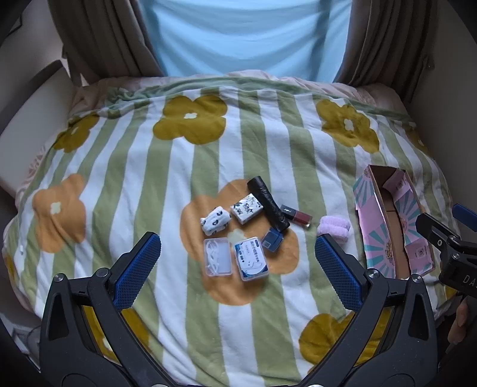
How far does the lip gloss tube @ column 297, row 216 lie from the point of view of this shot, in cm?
41.7 cm
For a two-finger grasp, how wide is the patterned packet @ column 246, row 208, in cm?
6.6 cm
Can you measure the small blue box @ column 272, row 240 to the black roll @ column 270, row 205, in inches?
3.4 in
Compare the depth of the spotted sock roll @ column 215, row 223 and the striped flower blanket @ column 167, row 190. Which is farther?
The striped flower blanket
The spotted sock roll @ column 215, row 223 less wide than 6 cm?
Yes
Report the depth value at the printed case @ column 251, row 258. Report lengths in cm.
34.8 cm
